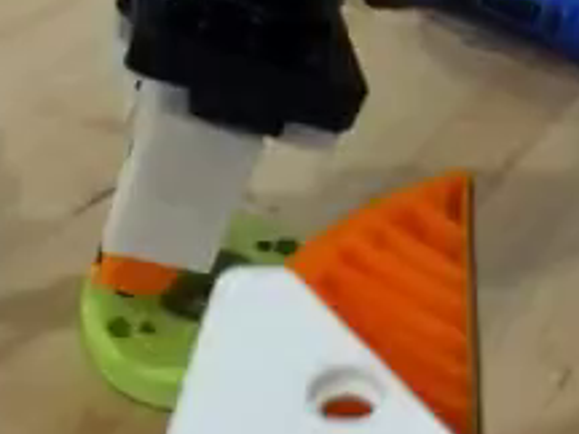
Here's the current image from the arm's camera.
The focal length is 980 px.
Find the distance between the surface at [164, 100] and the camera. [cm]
It's about 27.6 cm away.
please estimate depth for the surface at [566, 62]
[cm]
53.5 cm or so.
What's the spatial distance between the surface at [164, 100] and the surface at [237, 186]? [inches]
1.3 in
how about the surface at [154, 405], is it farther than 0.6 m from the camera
no
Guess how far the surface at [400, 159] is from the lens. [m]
0.463 m, roughly.
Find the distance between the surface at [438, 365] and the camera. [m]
Estimated at 0.118 m.
